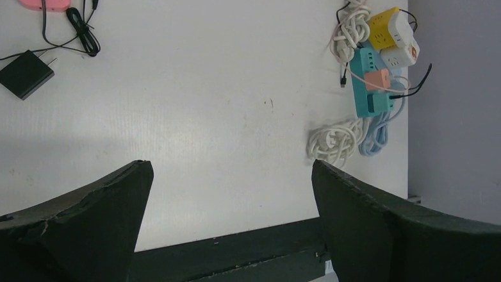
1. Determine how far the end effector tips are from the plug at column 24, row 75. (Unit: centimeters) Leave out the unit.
29.8
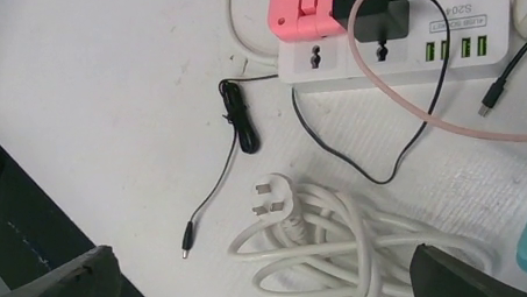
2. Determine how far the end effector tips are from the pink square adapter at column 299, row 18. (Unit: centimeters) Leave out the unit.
24.7
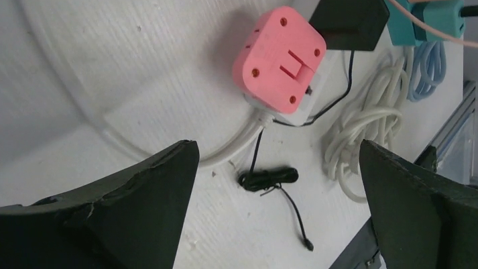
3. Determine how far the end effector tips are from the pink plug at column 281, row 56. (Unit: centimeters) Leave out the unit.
7.0
